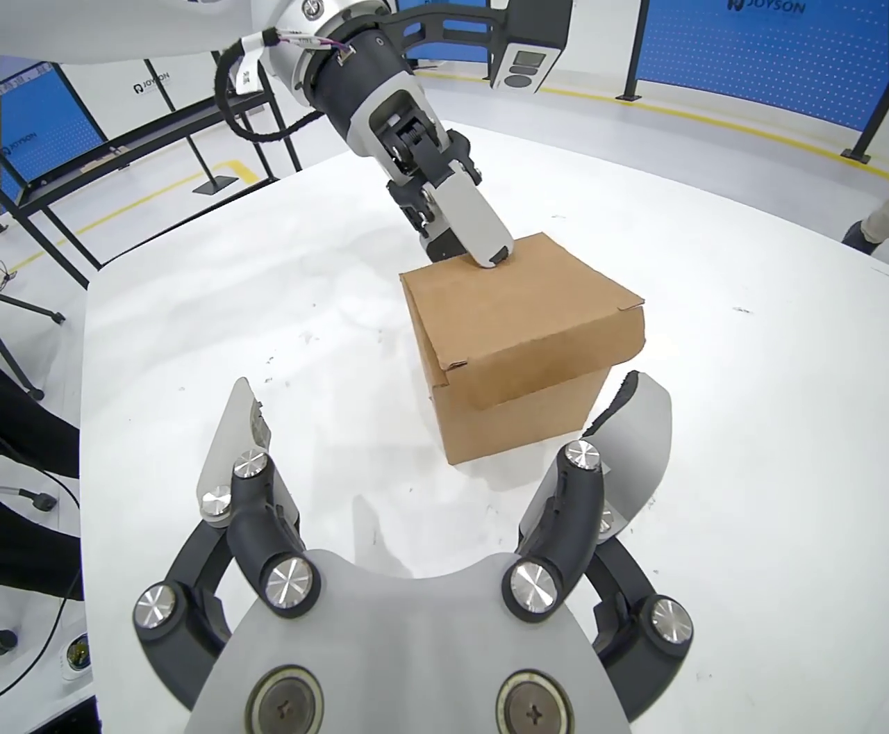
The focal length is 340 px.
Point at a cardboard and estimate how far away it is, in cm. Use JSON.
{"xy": [519, 343], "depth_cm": 12.0}
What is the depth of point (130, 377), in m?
0.285
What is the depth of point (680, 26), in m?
1.740
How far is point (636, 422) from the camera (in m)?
0.076
